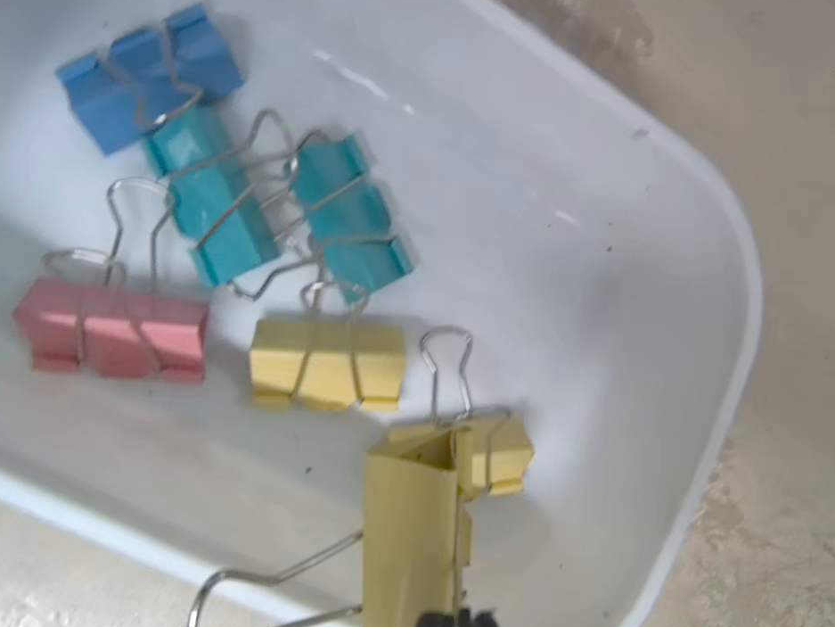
Operator: Should the camera swing right or left to carry the blue clip located at (x=166, y=65) away from the centre of the view?
Robot: Right
Operator: Is the pink clip located at (x=88, y=325) more or less of a hazard to an arm working on the left side of the view than to one on the right?
Robot: More
Operator: If the blue clip located at (x=166, y=65) were shoved to the left across the picture, would it head toward the middle or the edge?
Robot: The edge
